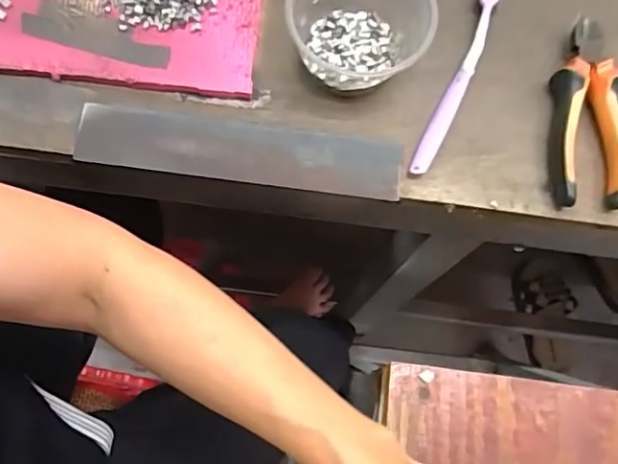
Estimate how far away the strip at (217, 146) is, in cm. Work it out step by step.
Opposite edges: (78, 128), (402, 169)
Real size ≈ 25.1 cm
Size in pixels = √((402 - 78)² + (169 - 128)²) = 327 px
Focal length ≈ 540 px
Depth = focal length × real size / size in pixels = 540 × 25.1 / 327 = 41.4 cm
